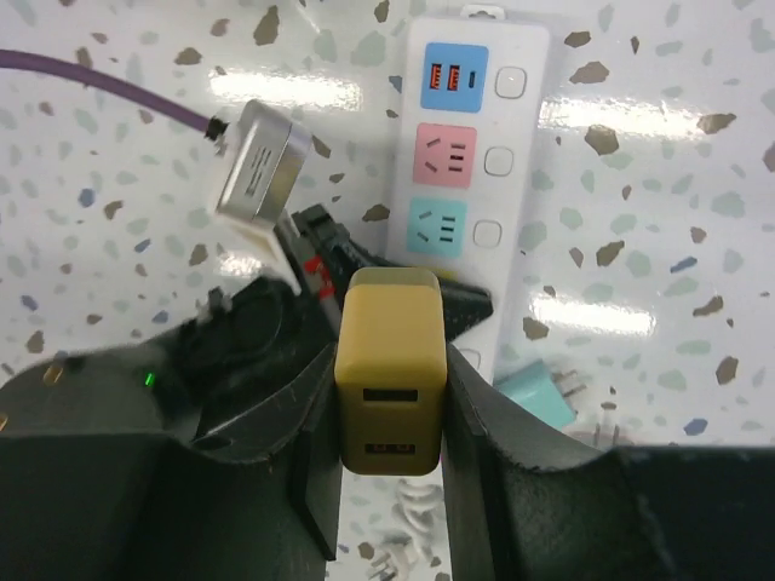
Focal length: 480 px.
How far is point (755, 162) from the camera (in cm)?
27.5
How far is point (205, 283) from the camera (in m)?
0.359
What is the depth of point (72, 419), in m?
0.150
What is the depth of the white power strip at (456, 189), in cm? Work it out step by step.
Actual size ≈ 7.6 cm
Edges: (395, 180), (522, 200)
Apparent size = √((522 - 395)² + (200 - 180)²) = 129 px
Depth = focal length · actual size / apparent size = 480 · 7.6 / 129 = 28.3 cm
